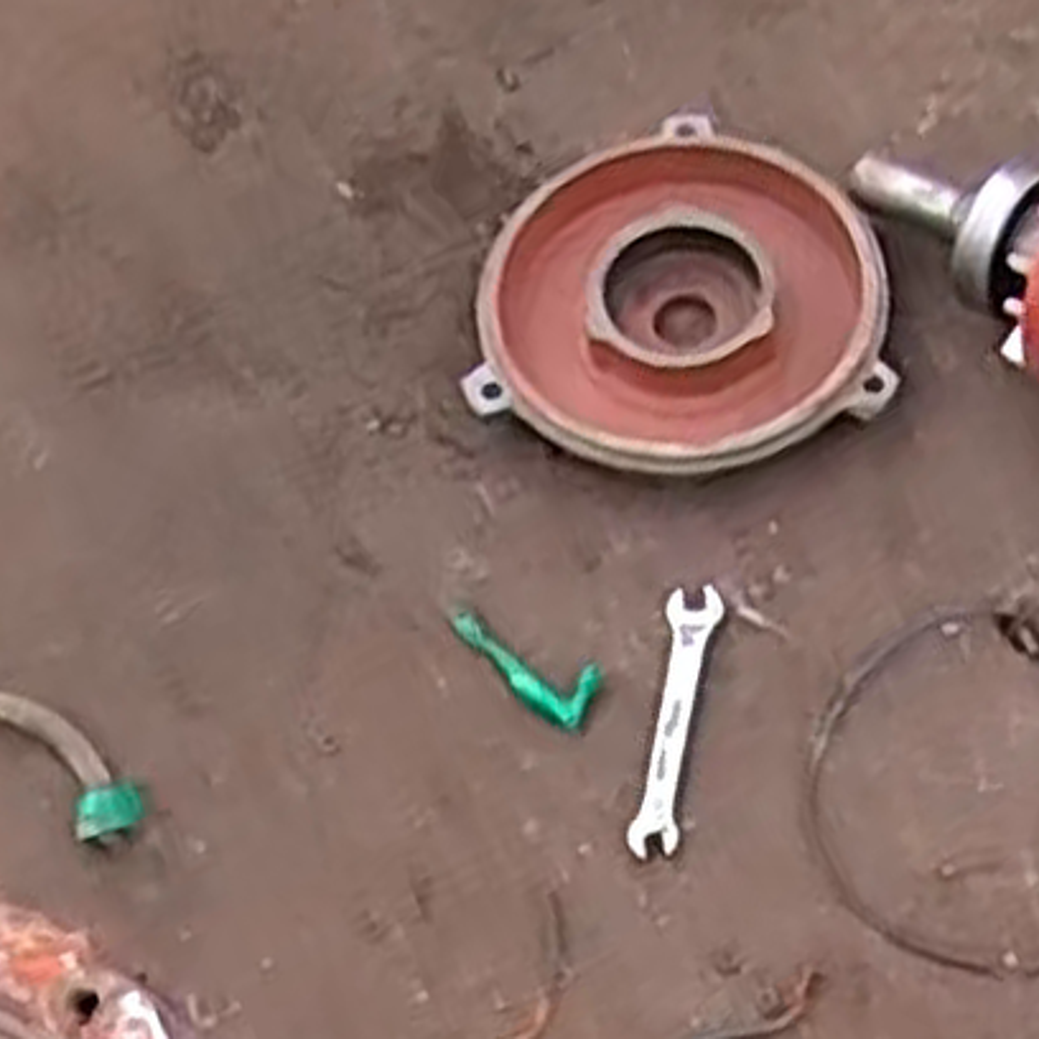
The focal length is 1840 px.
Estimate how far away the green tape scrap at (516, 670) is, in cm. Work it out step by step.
Opposite edges: (448, 620), (602, 687)
True size across the view ≈ 7.1 cm
Size in the image = sqrt((602 - 448)^2 + (687 - 620)^2) = 168 px
Distance from the camera = focal length * true size / size in the image = 1840 * 7.1 / 168 = 77.8 cm
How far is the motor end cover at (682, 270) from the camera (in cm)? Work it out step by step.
Opposite edges: (473, 298), (890, 298)
True size across the view ≈ 19.2 cm
Size in the image = 890 - 473 = 417 px
Distance from the camera = focal length * true size / size in the image = 1840 * 19.2 / 417 = 84.7 cm
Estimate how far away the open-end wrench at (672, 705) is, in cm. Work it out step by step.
Opposite edges: (699, 588), (644, 862)
True size across the view ≈ 11.6 cm
Size in the image = sqrt((699 - 644)^2 + (862 - 588)^2) = 279 px
Distance from the camera = focal length * true size / size in the image = 1840 * 11.6 / 279 = 76.5 cm
